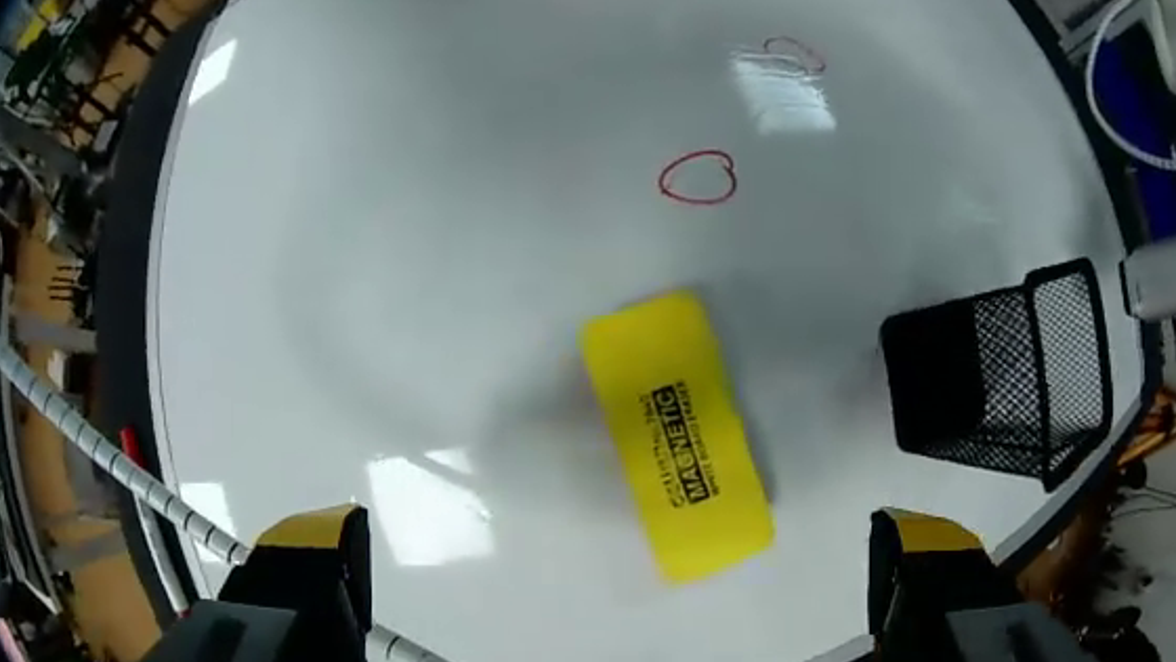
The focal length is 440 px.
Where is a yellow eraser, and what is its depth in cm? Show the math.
Pixel: (654, 356)
Edge pixels: (621, 458), (738, 415)
Span in the image = sqrt((738 - 621)**2 + (458 - 415)**2) = 125 px
True span ~ 4.5 cm
Depth = focal length * true span / span in the image = 440 * 4.5 / 125 = 15.8 cm
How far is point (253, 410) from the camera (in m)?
0.169
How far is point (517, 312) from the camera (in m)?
0.185
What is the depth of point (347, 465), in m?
0.171
